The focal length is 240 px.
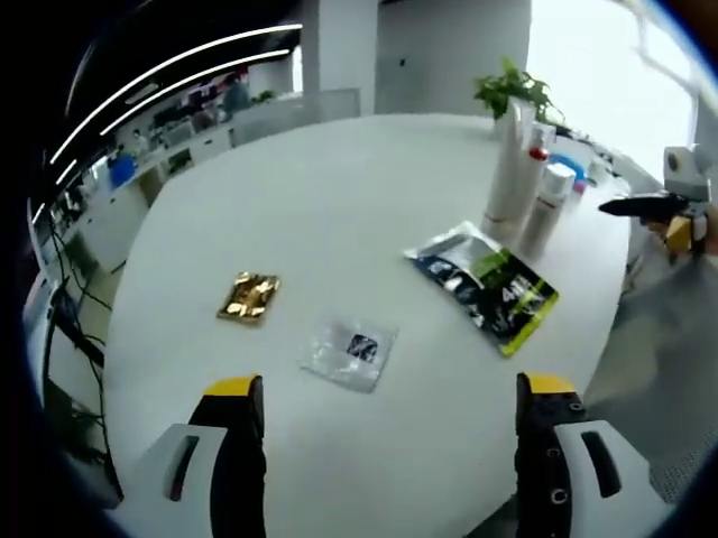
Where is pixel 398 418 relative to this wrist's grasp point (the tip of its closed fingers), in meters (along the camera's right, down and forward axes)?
(0.015, 0.054, 0.027)

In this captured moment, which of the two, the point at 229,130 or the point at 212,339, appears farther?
the point at 229,130

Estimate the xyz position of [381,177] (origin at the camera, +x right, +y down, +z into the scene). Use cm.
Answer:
(0.0, -18.3, 41.7)

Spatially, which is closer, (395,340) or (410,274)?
(395,340)

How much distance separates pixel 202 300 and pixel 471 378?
0.961 ft

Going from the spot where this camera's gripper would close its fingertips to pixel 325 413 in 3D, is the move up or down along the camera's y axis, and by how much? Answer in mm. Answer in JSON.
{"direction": "down", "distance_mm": 52}

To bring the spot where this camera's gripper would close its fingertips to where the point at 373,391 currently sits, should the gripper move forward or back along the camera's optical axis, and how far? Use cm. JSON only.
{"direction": "forward", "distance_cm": 4.2}

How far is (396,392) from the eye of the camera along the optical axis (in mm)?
166

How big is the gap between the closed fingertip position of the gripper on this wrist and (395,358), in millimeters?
65

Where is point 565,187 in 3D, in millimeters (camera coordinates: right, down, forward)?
(212, -102, 199)

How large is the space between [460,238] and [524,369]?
0.582 feet

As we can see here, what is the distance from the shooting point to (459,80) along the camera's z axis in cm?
182.6

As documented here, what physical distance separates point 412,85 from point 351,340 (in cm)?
315.1

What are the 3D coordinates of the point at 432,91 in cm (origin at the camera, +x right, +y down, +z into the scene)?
(58.7, -216.2, 211.8)

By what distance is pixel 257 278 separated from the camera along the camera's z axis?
0.242 meters

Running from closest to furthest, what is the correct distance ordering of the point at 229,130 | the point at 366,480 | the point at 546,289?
the point at 366,480 < the point at 546,289 < the point at 229,130

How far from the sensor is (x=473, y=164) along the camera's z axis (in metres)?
0.500

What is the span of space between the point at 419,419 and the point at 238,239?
319mm

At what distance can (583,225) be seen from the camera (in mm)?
344

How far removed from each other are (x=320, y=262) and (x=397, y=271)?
0.087 metres

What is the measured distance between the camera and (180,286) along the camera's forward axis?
0.234 m

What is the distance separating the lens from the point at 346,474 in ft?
0.396

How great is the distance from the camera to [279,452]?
12.8cm

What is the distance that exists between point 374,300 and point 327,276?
6.0cm

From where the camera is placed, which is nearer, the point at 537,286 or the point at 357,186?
the point at 537,286

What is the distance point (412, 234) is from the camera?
295mm

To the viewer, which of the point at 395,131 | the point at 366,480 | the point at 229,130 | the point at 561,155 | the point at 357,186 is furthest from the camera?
the point at 229,130
